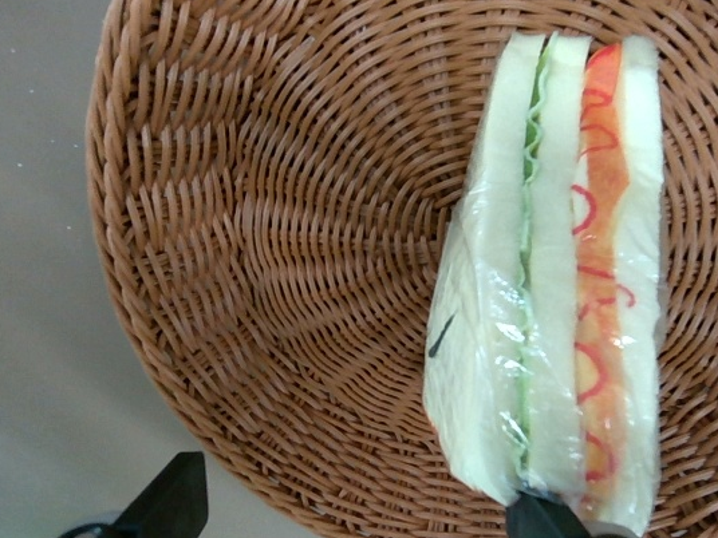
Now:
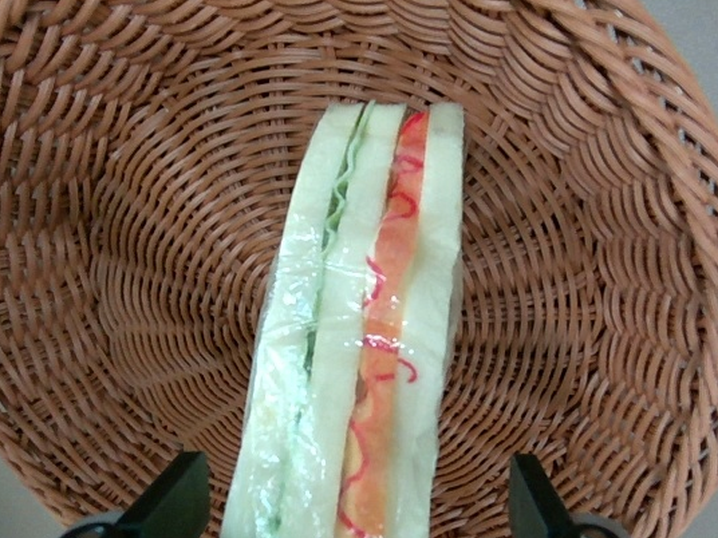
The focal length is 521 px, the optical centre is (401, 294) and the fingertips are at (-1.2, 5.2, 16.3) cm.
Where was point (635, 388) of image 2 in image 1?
out of view
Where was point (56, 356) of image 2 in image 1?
[211, 308]
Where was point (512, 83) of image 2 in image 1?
out of view
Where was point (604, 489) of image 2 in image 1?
out of view
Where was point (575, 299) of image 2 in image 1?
out of view
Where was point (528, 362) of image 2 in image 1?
[708, 265]
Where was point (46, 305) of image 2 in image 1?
[199, 256]
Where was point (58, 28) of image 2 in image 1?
out of view
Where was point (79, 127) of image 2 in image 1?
[230, 65]
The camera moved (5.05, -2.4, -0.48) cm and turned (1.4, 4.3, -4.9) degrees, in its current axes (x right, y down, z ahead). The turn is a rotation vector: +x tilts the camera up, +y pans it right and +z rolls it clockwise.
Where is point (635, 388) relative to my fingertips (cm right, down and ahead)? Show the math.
Match in image 1: out of view, so can't triangulate
Estimated depth: about 19.0 cm
Right of the camera = (x - centre x) * depth / focal length = (635 - 401) * 19.0 / 521 = 8.5 cm
Down from the camera = (y - centre y) * depth / focal length = (388 - 294) * 19.0 / 521 = 3.4 cm
From the fingertips = (right, down, depth) - fingertips = (8.5, 3.4, 19.0) - (-1.2, 5.2, 16.3) = (9.7, -1.8, 2.7) cm
If I closed now, would that point be between the fingertips? no
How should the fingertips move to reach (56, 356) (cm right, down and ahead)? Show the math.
Match in image 1: (211, 308)
Lens distortion: small
Without the rotation = (211, 308) rotated by (-1.4, -4.3, 4.9) degrees = (164, 303)
Shift in x = 164 - 56 = 108 px
Pixels from centre = 164 - 401 = -237 px
Depth = (focal length * move right - pixels from centre * move ahead) / shift = (521 * 5.05 - (-237) * (-0.48)) / 108 = (2631.05 - 113.76) / 108 = 2517.29 / 108 = 23.3 cm
Right of the camera: about -15.6 cm
Down from the camera: about 2.8 cm
From the fingertips = (right, down, depth) - fingertips = (-15.6, 2.8, 23.3) - (-1.2, 5.2, 16.3) = (-14.4, -2.4, 7.0) cm
If I closed now, would that point be between the fingertips? no
